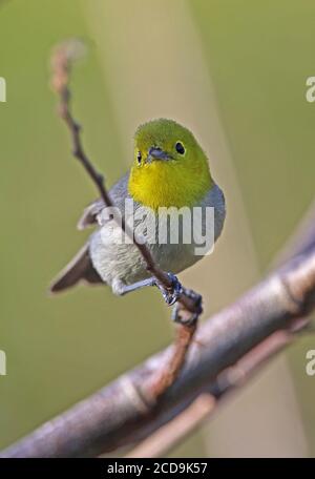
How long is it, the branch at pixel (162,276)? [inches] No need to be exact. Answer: Looks like 4 in.
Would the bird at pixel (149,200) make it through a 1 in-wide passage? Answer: No
